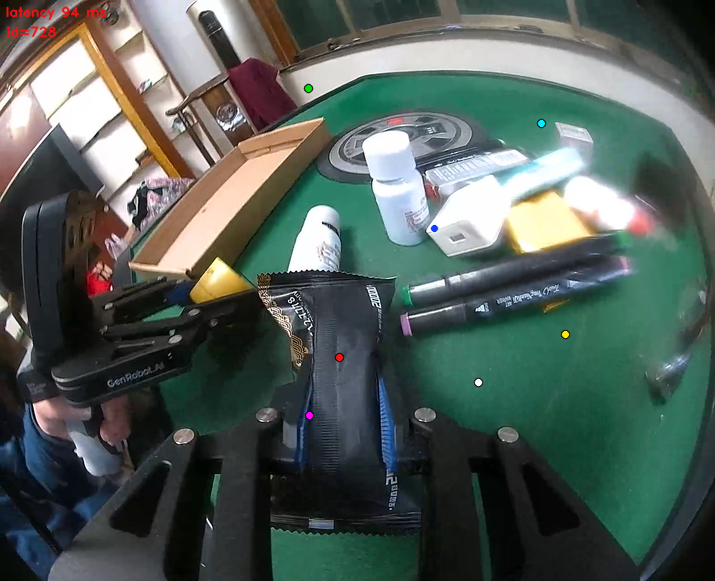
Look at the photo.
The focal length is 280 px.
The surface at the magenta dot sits 8.8 centimeters from the camera.
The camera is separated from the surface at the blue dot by 17.2 centimeters.
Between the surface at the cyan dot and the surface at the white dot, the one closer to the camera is the surface at the white dot.
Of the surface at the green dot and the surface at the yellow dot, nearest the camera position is the surface at the yellow dot.
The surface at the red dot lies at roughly 11.0 centimeters from the camera.
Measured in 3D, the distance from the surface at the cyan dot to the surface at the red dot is 38.2 centimeters.
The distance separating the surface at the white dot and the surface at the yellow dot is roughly 5.9 centimeters.
